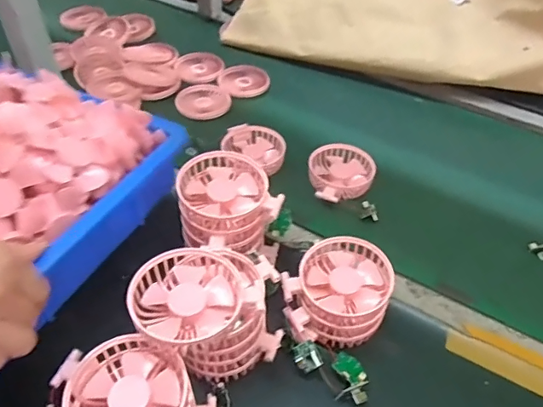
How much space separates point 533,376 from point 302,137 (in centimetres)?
46.5

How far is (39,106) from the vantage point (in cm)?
44.9

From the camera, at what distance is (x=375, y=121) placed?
79.9 cm

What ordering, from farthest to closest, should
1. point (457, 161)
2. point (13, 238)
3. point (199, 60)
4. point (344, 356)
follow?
point (199, 60) > point (457, 161) > point (344, 356) > point (13, 238)

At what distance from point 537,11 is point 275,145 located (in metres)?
0.495

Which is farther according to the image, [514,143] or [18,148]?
[514,143]

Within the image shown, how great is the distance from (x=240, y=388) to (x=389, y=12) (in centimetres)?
75.7

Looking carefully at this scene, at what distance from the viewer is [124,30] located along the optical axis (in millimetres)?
926

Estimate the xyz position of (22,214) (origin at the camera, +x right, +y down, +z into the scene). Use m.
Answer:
(-0.201, 0.009, 0.383)

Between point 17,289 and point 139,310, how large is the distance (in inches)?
3.67

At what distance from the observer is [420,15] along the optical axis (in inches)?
35.05

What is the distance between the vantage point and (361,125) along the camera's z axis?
79.2 centimetres

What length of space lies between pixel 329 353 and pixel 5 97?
1.379 feet

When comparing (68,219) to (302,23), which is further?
(302,23)

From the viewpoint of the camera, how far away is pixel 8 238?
0.374 m

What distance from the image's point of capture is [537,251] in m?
0.587

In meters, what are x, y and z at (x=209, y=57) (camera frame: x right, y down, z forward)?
(-0.115, -0.271, 0.878)

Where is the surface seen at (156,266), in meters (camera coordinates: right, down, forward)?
(-0.099, 0.055, 0.408)

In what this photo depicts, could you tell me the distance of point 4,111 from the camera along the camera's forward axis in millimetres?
419

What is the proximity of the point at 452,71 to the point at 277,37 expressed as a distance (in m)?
0.326

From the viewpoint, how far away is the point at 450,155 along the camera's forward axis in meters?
0.760

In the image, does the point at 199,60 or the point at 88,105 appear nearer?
the point at 88,105

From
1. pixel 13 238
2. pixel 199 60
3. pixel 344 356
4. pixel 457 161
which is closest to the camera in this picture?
pixel 13 238
